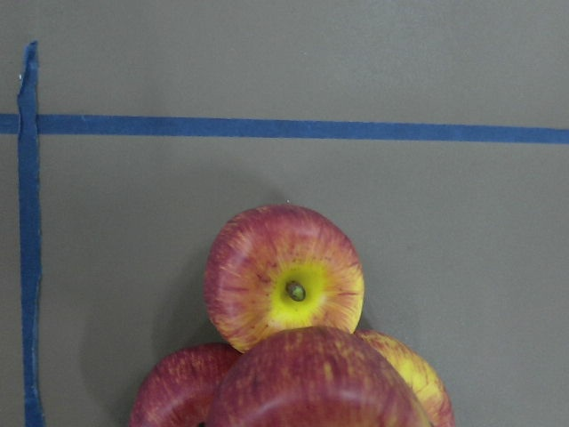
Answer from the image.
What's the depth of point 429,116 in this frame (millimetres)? 234 millimetres
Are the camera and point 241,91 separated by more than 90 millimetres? Yes
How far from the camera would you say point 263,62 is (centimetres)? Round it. 22 centimetres
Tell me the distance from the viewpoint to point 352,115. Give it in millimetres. 226 millimetres
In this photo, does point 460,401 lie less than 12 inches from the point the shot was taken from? Yes
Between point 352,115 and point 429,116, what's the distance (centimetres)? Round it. 5 centimetres
